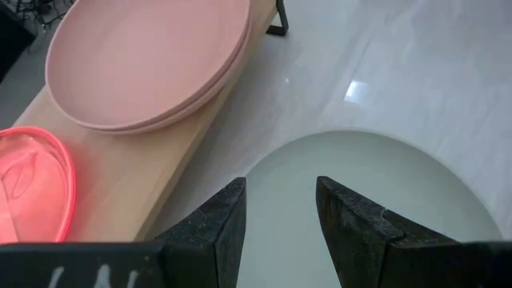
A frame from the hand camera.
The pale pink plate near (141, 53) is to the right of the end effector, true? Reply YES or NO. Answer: NO
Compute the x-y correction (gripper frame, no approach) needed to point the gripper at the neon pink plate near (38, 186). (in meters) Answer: 0.208 m left and 0.057 m down
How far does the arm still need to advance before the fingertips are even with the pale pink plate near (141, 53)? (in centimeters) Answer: 18.6 cm
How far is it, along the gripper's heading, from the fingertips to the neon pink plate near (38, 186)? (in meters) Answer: 0.106 m
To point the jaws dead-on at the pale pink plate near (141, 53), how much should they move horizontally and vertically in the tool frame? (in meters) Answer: 0.132 m left and 0.056 m up
